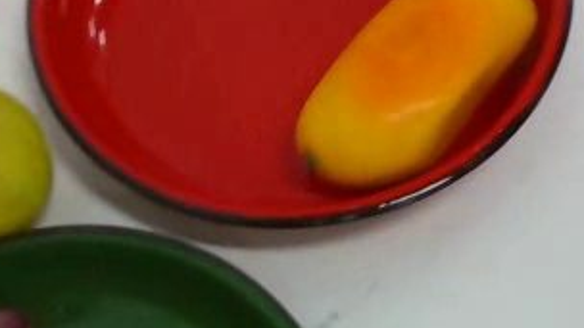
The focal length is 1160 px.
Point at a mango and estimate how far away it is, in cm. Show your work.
Pixel: (390, 104)
Opposite edges: (360, 33), (468, 119)
Apparent size = √((468 - 360)² + (119 - 33)²) = 138 px
Physical size ≈ 5.7 cm
Depth = focal length · physical size / apparent size = 1160 · 5.7 / 138 = 47.9 cm
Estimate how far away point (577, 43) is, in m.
0.536
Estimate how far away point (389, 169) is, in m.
0.480
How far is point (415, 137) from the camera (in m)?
0.473
